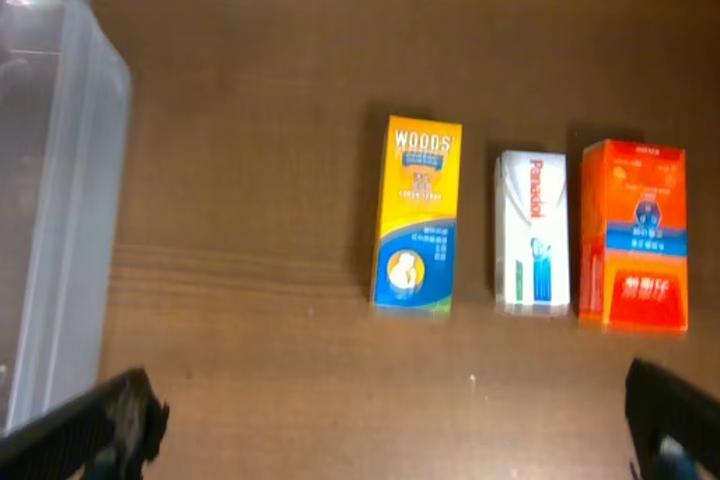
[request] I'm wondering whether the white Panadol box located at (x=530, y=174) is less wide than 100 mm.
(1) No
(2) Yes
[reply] 2
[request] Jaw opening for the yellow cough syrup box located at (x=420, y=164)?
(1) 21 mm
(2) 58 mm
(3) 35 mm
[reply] 2
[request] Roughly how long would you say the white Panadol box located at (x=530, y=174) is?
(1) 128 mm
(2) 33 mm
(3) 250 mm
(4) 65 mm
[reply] 1
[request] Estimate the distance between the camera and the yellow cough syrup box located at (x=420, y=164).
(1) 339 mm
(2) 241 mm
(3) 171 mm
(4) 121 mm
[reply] 1
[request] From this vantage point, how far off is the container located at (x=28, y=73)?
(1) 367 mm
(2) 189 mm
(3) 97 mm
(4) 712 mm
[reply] 1
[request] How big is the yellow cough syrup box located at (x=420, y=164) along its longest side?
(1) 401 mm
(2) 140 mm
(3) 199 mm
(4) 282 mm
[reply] 2
